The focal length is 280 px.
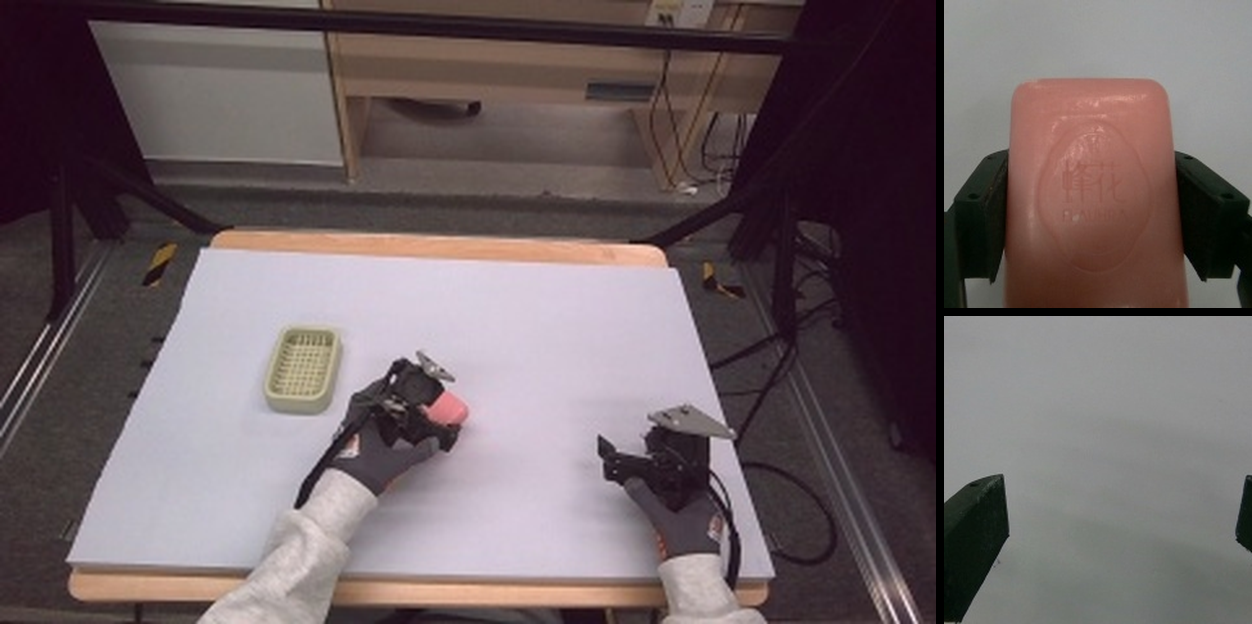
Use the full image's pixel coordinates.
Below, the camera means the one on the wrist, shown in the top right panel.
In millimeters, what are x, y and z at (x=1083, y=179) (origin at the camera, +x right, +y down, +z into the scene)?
(-4, 7, 79)

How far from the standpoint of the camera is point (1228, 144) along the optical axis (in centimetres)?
14.5

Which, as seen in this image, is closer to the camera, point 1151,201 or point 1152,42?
point 1151,201

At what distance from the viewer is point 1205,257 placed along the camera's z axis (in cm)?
7.9

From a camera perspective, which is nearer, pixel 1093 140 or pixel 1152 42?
pixel 1093 140

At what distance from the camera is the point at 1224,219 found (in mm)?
73

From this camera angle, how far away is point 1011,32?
0.147 m

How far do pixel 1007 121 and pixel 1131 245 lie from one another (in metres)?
0.087

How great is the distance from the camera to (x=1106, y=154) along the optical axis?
0.268 feet

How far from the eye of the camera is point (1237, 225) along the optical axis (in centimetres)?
7.4

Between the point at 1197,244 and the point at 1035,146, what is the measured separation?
5.3 cm

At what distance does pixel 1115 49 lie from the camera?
15.2 centimetres

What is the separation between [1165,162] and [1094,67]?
80 millimetres

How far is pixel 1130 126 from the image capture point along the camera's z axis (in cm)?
8.5

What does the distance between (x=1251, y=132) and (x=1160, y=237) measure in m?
0.094

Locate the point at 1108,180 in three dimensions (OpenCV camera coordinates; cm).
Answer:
(0.3, 0.7, 8.1)
